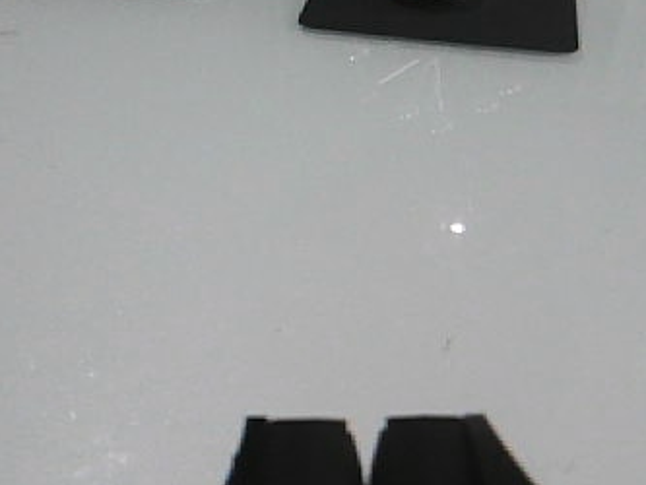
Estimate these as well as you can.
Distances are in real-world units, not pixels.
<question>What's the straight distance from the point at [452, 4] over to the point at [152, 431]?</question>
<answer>371 mm.</answer>
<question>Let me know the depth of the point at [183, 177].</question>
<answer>428 mm.</answer>
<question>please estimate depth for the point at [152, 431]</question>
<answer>310 mm.</answer>
